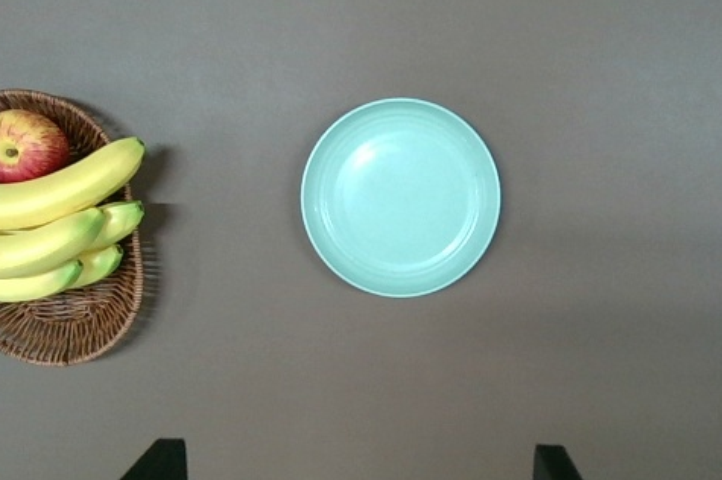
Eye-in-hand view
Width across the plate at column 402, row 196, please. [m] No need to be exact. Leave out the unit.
0.20
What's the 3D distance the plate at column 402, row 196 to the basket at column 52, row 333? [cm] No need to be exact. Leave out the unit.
40
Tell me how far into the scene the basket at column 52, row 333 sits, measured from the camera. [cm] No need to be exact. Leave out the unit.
62
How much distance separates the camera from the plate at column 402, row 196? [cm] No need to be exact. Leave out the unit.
60
